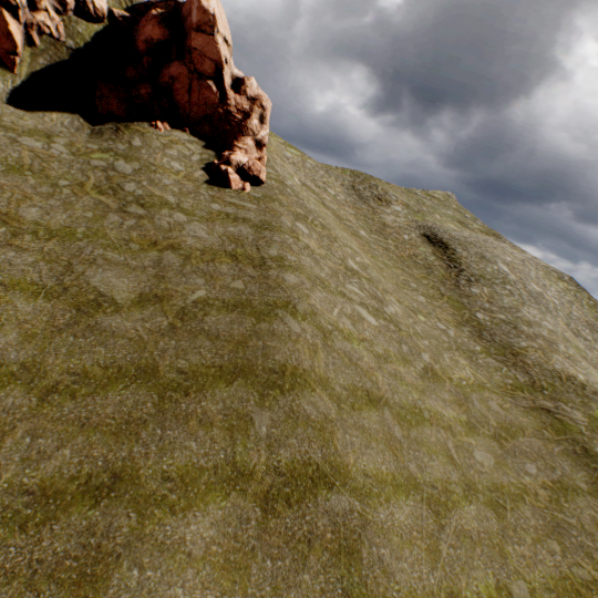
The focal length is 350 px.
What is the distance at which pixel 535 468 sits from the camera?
52.4ft

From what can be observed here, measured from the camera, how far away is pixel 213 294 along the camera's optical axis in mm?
14526

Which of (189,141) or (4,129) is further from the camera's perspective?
(189,141)

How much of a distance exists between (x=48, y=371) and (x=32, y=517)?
3853 mm

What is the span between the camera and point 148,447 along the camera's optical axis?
32.5 feet

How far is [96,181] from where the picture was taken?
55.6ft

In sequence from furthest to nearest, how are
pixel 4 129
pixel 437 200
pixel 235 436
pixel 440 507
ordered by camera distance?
1. pixel 437 200
2. pixel 4 129
3. pixel 440 507
4. pixel 235 436

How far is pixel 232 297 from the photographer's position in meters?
14.7

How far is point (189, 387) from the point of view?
37.6 feet

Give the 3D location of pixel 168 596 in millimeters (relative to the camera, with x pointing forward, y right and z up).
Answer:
(8010, -2724, -6231)

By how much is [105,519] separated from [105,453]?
1577 millimetres

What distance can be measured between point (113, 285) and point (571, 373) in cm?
2721

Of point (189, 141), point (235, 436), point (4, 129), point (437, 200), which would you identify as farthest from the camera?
point (437, 200)

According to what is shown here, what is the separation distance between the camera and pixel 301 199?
24455 millimetres

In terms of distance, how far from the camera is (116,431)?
395 inches

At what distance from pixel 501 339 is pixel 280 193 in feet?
61.0

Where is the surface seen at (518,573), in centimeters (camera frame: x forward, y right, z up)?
(1165, 706, -871)

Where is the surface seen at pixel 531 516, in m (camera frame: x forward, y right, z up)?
(13.71, 8.87, -8.23)

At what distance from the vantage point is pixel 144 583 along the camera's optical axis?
799 centimetres

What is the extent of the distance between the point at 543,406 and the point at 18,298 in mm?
25234

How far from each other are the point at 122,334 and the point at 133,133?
14349 mm

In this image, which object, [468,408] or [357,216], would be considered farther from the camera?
[357,216]

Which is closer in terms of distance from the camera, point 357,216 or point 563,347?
point 563,347
